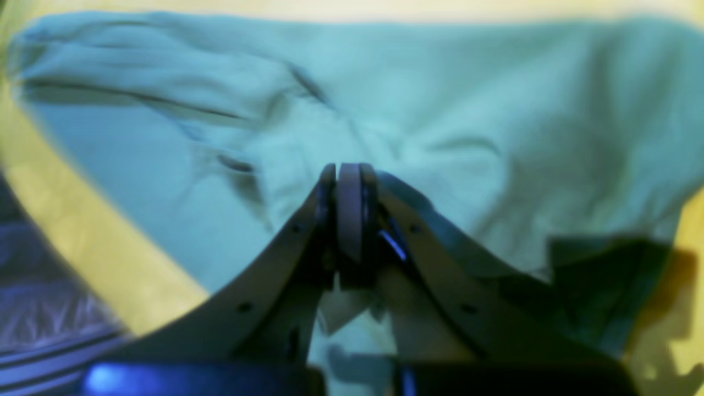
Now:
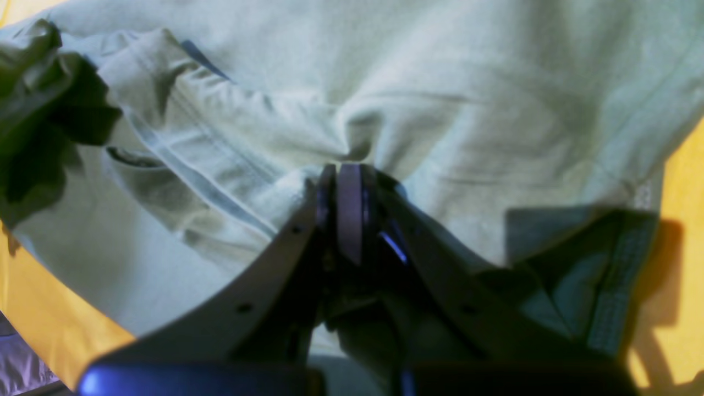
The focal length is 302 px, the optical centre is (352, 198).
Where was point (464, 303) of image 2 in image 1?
on the gripper
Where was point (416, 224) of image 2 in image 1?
on the gripper
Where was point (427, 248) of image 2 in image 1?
on the gripper
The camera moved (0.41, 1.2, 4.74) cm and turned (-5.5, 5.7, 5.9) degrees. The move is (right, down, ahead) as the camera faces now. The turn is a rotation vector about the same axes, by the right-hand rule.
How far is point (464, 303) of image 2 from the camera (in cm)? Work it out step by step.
Same point in image 1: it moves with the camera, so can't triangulate
Depth by eye ≈ 6.0 cm
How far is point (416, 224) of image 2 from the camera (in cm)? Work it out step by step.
Same point in image 1: it moves with the camera, so can't triangulate
Depth by eye ≈ 8.6 cm
